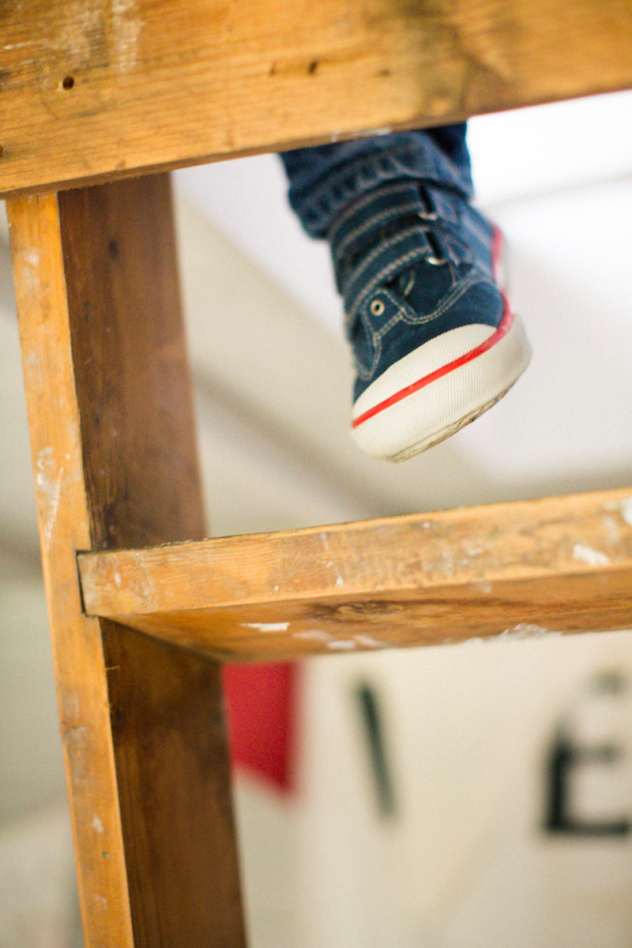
Operator: Depth comparison between the spot at (x=220, y=200) and the denim cuff: which is farther?
Robot: The spot at (x=220, y=200).
Operator: how far is it the denim cuff seen at (x=365, y=174) to the white sole of shoe seen at (x=438, y=388)
Roughly is fine.
Robot: Approx. 110 millimetres.
Operator: How far does the white sole of shoe lie from the point of view of this shot? Roughly is fine.
Robot: Approx. 309 millimetres.
Operator: How far do you reckon the spot at (x=351, y=569) is from the spot at (x=526, y=528)? Roughly is fine.
Robot: Approx. 52 millimetres.
Operator: So how far away from us is the spot at (x=526, y=528) in this picture? Roughly is fine.
Robot: Approx. 248 millimetres.
Operator: Guess how far the spot at (x=587, y=282) is from the lens. Roughly is fine.
Robot: Approx. 456 millimetres.
Operator: is the spot at (x=351, y=569) closer than 400 millimetres to the camera
Reply YES or NO.
Robot: YES.
